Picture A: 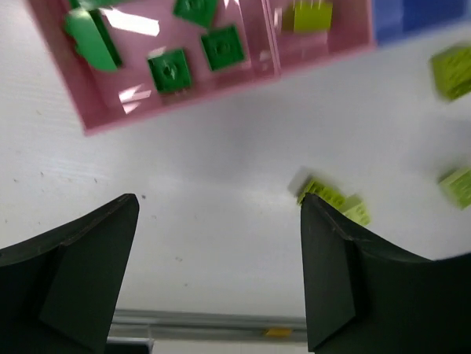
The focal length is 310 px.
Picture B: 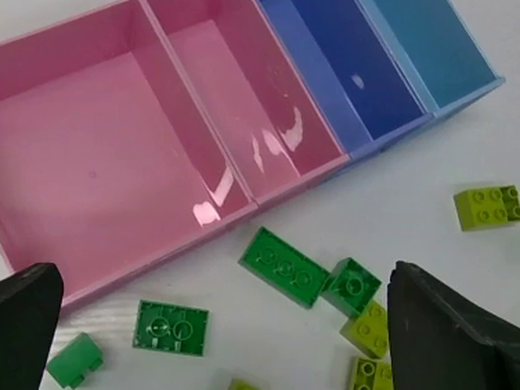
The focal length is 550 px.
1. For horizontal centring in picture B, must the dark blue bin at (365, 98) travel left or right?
Left.
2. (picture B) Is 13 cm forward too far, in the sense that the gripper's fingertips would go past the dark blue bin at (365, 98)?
No.
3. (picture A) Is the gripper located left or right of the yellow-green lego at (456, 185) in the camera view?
Left.
